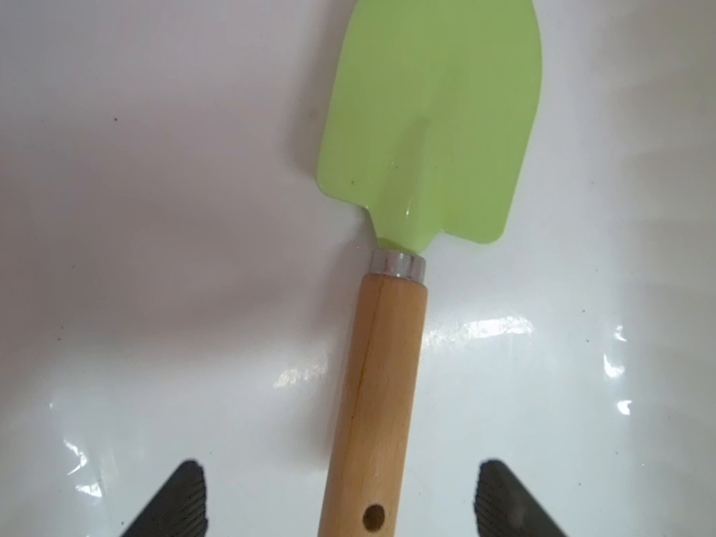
Q: How far away does the spot at pixel 126,460 sit from the point where this was shot? [centimetres] Answer in JSON.
A: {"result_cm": 16.2}
Q: How far away does the spot at pixel 446,418 sit from the point where this was shot? [centimetres] Answer in JSON.
A: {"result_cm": 17.4}
Q: How far away does the spot at pixel 416,268 sit from the point where this was shot? [centimetres] Answer in JSON.
A: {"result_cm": 14.7}
